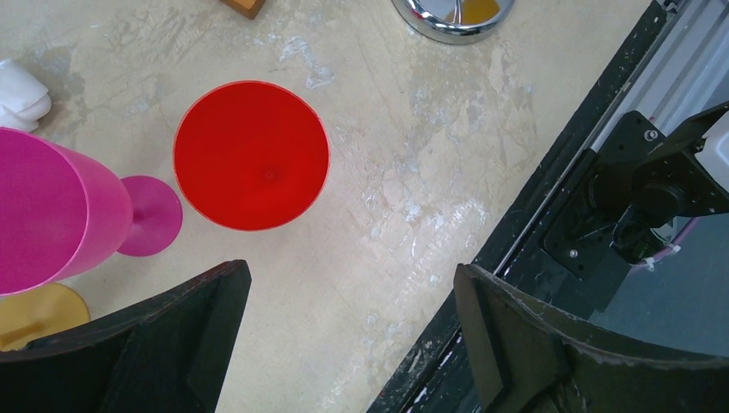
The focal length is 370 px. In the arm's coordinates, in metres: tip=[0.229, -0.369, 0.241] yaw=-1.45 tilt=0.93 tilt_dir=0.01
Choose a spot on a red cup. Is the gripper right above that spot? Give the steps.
Red cup: at (251, 144)
Where the gripper would land: (326, 250)
Offset right in the image: about -0.060 m
Offset up in the image: about 0.080 m
Image right, in the arm's axes = (cos(yaw), sin(yaw)) = (cos(-1.45), sin(-1.45)) = (0.121, -0.993)
Image up, in the arm's axes = (-sin(yaw), cos(yaw)) = (0.993, 0.121)
Move = offset right * image right + offset up * image up = -0.060 * (0.121, -0.993) + 0.080 * (0.993, 0.121) = (0.072, 0.069) m
Goal = tip + move = (0.229, -0.369) + (0.072, 0.069) = (0.301, -0.300) m
Distance to move = sqrt(0.072^2 + 0.069^2) = 0.100 m
Lined up (within 0.02 m)? 0.100 >= 0.02, so no
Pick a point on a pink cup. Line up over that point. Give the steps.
Pink cup: at (62, 245)
Where the gripper would land: (326, 250)
Offset right in the image: about -0.184 m
Offset up in the image: about 0.005 m
Image right, in the arm's axes = (cos(yaw), sin(yaw)) = (cos(-1.45), sin(-1.45)) = (0.121, -0.993)
Image up, in the arm's axes = (-sin(yaw), cos(yaw)) = (0.993, 0.121)
Move = offset right * image right + offset up * image up = -0.184 * (0.121, -0.993) + 0.005 * (0.993, 0.121) = (-0.017, 0.183) m
Goal = tip + move = (0.229, -0.369) + (-0.017, 0.183) = (0.212, -0.186) m
Distance to move = sqrt((-0.017)^2 + 0.183^2) = 0.184 m
Already lined up (within 0.02 m)? 0.184 >= 0.02, so no
